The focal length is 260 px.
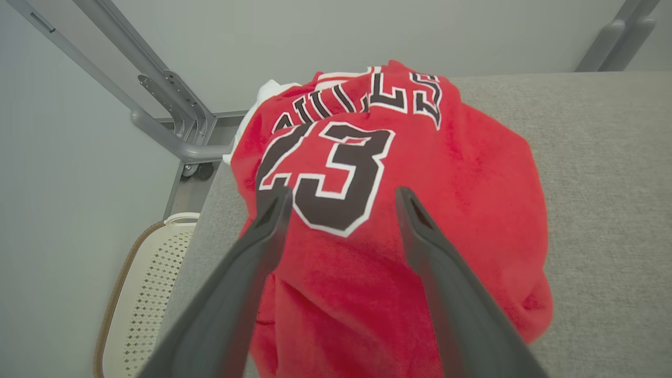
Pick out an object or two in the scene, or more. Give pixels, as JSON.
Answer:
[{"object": "garment", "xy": [462, 173]}, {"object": "cream perforated basket", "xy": [142, 299]}]

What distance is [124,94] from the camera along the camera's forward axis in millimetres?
479

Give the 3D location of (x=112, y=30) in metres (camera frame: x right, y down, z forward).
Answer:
(-0.407, -0.274, 0.442)

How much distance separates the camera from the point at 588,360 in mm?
135

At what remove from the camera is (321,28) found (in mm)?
477

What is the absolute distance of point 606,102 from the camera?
213 mm

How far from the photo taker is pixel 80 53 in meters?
0.41

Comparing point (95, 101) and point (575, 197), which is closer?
point (575, 197)

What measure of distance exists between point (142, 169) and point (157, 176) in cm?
3.7

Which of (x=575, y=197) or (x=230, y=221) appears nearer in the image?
(x=575, y=197)

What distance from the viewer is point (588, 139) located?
0.648 ft

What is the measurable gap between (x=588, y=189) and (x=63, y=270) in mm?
619

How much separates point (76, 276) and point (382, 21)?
2.150 feet

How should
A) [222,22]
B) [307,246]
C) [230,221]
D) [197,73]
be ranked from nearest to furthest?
[307,246]
[230,221]
[222,22]
[197,73]

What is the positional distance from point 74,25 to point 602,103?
0.72 meters

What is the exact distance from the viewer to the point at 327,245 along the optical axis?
12.6 centimetres

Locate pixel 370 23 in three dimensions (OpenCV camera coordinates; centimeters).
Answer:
(6.4, -29.0, 46.9)

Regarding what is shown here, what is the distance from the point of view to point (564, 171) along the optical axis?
0.19 meters
